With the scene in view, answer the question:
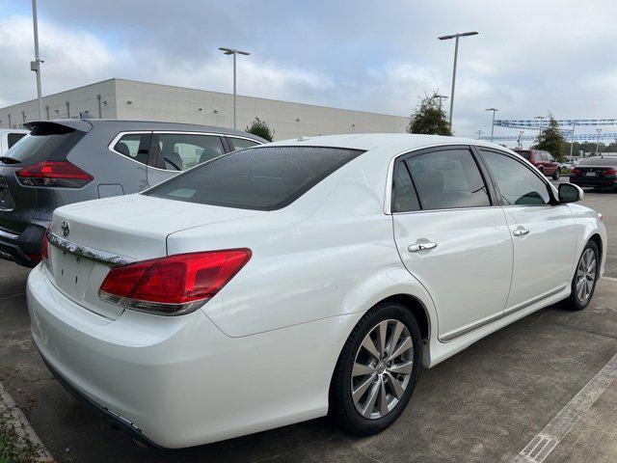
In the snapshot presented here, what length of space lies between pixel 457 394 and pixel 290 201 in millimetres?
1675

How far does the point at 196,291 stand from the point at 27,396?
183cm

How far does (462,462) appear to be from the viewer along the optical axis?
96.2 inches

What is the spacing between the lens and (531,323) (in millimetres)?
4395

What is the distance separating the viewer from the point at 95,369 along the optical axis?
2.07m

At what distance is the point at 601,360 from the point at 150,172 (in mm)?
4037

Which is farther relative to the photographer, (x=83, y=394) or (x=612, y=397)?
(x=612, y=397)

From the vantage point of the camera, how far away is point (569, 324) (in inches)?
172

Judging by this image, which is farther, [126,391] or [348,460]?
[348,460]

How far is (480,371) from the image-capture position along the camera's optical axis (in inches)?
135

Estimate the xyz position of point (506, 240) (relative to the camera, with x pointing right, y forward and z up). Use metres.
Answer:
(1.28, 3.32, -0.06)

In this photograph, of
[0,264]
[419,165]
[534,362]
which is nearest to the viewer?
[419,165]

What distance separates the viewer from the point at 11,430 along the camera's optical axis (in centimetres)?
258

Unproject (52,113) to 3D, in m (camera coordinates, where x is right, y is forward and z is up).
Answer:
(-28.89, 57.81, 13.33)

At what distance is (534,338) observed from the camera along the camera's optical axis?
13.3 ft

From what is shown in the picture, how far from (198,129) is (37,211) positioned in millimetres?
1867

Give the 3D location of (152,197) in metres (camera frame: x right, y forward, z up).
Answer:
(-0.89, 2.93, 0.20)

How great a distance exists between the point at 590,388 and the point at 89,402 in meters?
2.89

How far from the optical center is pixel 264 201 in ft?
8.14

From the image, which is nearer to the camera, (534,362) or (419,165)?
(419,165)

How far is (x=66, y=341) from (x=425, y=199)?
78.1 inches

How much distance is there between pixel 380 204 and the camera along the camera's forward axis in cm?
262

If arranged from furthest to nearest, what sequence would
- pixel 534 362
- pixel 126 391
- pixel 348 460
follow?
pixel 534 362, pixel 348 460, pixel 126 391
